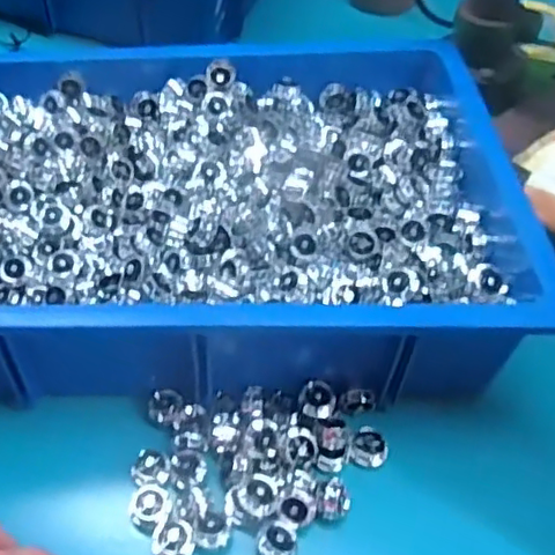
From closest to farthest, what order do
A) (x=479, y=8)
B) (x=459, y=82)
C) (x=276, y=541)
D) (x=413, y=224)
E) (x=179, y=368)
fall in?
(x=276, y=541), (x=179, y=368), (x=413, y=224), (x=459, y=82), (x=479, y=8)

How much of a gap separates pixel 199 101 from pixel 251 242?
0.165 metres

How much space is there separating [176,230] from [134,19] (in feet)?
1.223

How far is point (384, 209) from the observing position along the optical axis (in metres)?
0.570

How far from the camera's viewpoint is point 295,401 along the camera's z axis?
0.485 m

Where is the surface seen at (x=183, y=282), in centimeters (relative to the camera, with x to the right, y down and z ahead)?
(-6.7, 0.3, 47.9)

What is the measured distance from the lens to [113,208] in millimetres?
566

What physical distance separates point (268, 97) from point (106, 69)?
0.513 feet

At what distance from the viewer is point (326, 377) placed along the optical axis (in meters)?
0.494

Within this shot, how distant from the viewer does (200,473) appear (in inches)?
17.74

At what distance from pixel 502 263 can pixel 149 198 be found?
26.7cm

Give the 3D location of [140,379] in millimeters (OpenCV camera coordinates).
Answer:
(-101, 75, 496)

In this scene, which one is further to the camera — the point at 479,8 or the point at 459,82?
the point at 479,8

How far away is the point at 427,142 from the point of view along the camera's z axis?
60.3 cm

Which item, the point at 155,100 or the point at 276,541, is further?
the point at 155,100

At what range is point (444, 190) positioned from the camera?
54.5 cm

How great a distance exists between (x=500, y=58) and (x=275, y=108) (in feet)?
0.773

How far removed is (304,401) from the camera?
0.480 meters

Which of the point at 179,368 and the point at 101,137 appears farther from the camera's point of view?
the point at 101,137

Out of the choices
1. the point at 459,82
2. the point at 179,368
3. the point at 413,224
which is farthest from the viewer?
the point at 459,82

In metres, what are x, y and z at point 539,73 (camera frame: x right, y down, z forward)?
(0.262, -0.208, 0.728)

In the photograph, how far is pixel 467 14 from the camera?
2.195 feet

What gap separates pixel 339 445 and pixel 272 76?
0.336m
